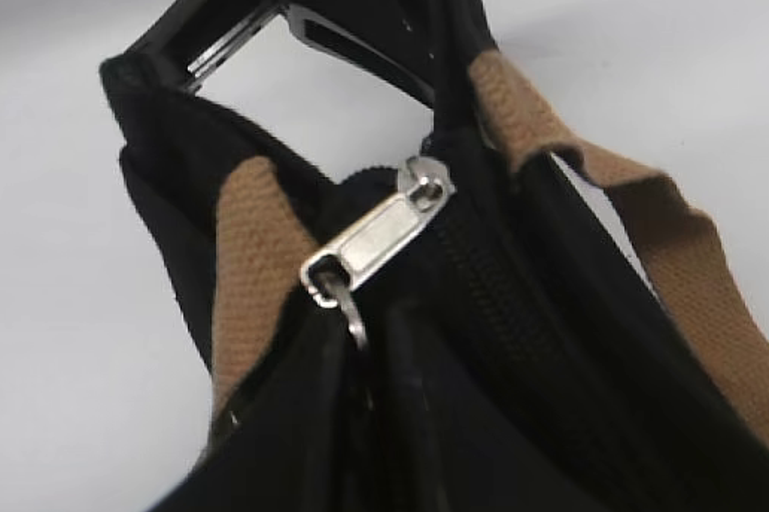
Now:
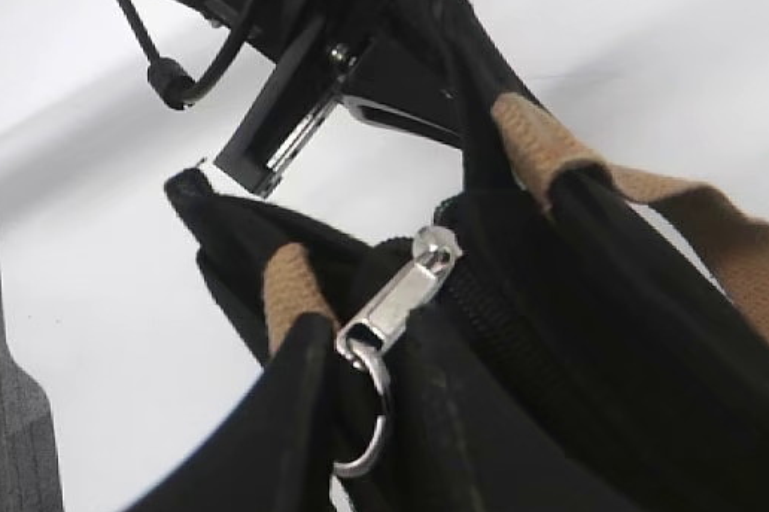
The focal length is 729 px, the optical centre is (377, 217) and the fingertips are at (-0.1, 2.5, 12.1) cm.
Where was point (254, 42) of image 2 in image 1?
out of view
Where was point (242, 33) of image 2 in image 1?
out of view
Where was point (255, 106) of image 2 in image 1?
out of view
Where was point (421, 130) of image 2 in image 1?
[366, 61]
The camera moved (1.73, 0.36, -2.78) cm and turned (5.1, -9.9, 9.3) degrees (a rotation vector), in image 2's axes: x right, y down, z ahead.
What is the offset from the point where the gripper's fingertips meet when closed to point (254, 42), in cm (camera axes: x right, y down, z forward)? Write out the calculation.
Match in image 1: out of view, so can't triangulate
Estimated depth ≈ 25.1 cm
Right of the camera = (x - centre x) × depth / focal length = (254 - 377) × 25.1 / 729 = -4.2 cm
Down from the camera = (y - centre y) × depth / focal length = (42 - 217) × 25.1 / 729 = -6.0 cm
From the fingertips = (right, down, depth) - fingertips = (-4.2, -6.0, 25.1) - (-0.1, 2.5, 12.1) = (-4.1, -8.5, 13.0) cm
Would the fingertips close on that exact spot? no
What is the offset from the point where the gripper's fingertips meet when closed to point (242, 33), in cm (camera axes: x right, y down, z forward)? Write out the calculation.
Match in image 1: out of view, so can't triangulate
Estimated depth ≈ 24.0 cm
Right of the camera = (x - centre x) × depth / focal length = (242 - 377) × 24.0 / 729 = -4.4 cm
Down from the camera = (y - centre y) × depth / focal length = (33 - 217) × 24.0 / 729 = -6.1 cm
From the fingertips = (right, down, depth) - fingertips = (-4.4, -6.1, 24.0) - (-0.1, 2.5, 12.1) = (-4.3, -8.6, 11.9) cm
Would the fingertips close on that exact spot? no
